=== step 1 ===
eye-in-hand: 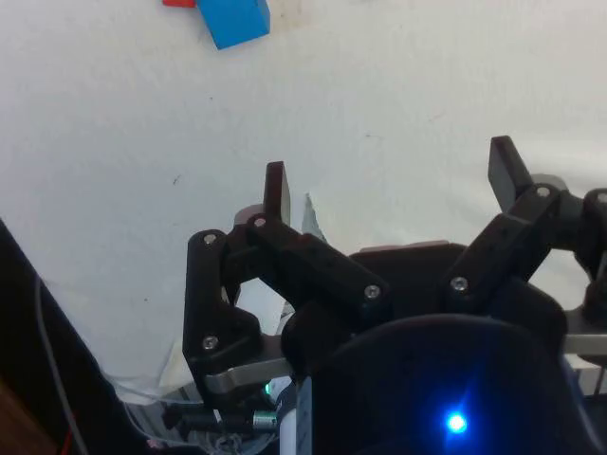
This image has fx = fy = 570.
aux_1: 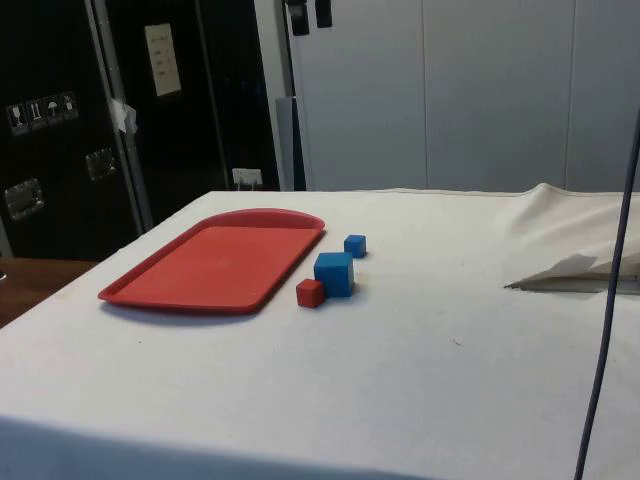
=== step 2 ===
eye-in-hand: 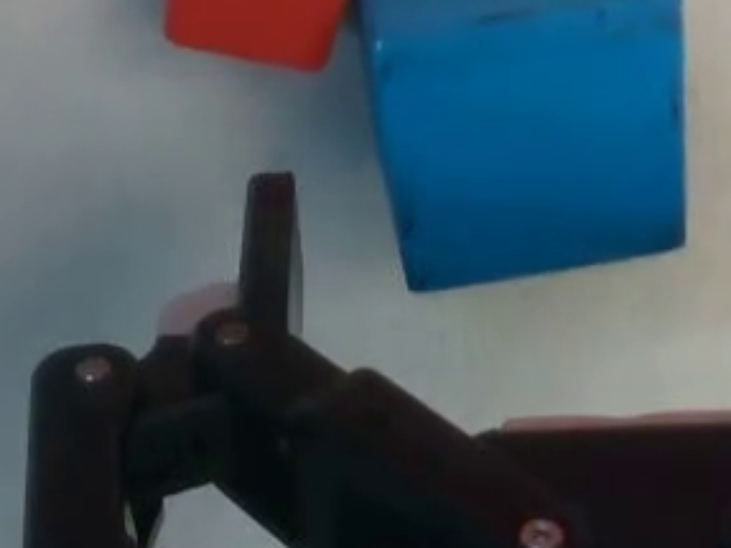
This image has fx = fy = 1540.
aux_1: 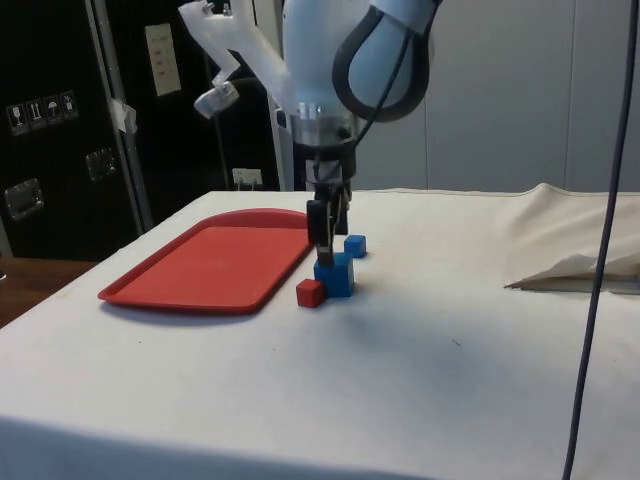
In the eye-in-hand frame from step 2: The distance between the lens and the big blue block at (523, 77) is 10.0 inches.
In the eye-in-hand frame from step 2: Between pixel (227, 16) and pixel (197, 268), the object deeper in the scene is pixel (197, 268).
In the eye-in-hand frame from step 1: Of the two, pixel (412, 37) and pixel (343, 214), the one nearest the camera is pixel (412, 37).
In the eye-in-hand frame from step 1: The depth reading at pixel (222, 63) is 23.1 inches.
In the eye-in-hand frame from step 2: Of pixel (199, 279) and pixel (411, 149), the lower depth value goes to pixel (411, 149).
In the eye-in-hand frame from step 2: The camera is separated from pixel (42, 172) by 12.3 inches.
